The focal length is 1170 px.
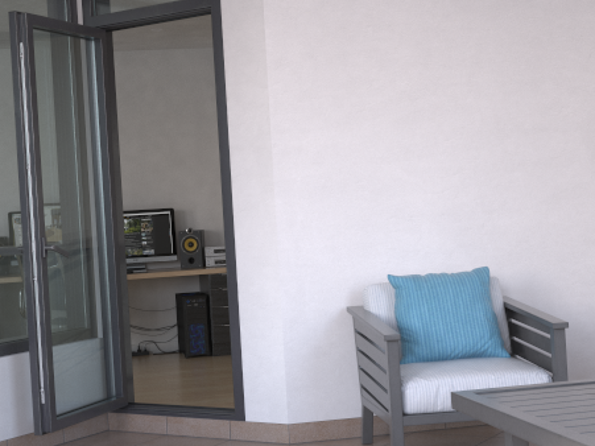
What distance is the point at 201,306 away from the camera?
32.5 ft

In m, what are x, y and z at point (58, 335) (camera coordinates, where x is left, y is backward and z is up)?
(1.17, -5.69, -0.55)

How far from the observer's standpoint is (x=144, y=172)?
10339mm

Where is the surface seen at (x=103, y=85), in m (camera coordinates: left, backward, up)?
(1.02, -6.12, 0.73)

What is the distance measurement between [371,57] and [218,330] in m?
4.59

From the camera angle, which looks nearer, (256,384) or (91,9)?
(256,384)

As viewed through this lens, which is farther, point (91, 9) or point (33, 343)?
point (91, 9)

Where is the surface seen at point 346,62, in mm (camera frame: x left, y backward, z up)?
(-237, -5743, 784)

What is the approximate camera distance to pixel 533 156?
598 cm

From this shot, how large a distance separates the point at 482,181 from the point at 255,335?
1373 millimetres

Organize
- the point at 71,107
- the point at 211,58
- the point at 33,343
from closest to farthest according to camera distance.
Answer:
1. the point at 33,343
2. the point at 71,107
3. the point at 211,58

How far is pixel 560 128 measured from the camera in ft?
19.7

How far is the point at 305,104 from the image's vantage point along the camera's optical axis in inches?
224

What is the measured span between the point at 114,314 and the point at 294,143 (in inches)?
54.2

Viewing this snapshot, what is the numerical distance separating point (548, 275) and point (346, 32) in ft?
5.24

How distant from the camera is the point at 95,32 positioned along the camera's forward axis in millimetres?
6063

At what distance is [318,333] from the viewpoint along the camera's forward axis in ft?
18.8

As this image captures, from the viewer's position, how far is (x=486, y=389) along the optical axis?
415 cm

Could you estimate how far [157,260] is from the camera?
33.4ft

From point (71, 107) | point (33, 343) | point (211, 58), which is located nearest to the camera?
point (33, 343)

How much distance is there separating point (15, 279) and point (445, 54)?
7.96 feet

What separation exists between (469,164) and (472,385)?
1.33 m

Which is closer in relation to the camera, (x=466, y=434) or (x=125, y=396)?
(x=466, y=434)
